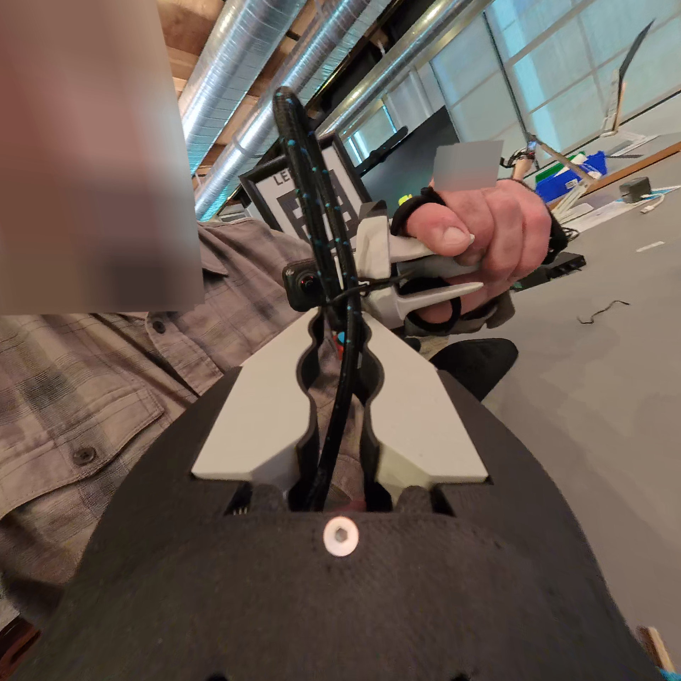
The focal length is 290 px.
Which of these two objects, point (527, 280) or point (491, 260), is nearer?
point (491, 260)

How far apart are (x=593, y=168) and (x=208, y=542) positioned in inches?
78.79

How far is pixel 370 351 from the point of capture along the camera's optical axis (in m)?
0.10

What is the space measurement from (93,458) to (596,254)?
3.165 feet

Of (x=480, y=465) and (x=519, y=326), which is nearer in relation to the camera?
(x=480, y=465)

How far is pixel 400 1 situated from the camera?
3.31 metres

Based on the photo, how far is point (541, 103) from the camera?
3.69 m

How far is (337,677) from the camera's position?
36mm

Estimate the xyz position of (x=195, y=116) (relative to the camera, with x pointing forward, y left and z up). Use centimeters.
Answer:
(278.6, 140.9, 218.8)

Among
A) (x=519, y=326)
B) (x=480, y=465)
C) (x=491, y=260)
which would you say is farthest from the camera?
(x=519, y=326)

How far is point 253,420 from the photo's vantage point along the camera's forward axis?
76 millimetres

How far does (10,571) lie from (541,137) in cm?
549.5

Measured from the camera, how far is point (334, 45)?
105.59 inches

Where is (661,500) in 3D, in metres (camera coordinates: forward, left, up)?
(0.172, -0.194, -0.096)

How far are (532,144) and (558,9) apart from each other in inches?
153.53

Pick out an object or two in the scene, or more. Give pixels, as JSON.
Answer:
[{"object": "coiled HDMI cable", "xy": [313, 191]}]

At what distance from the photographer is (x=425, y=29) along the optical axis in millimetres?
3285

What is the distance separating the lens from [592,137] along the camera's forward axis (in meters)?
3.60
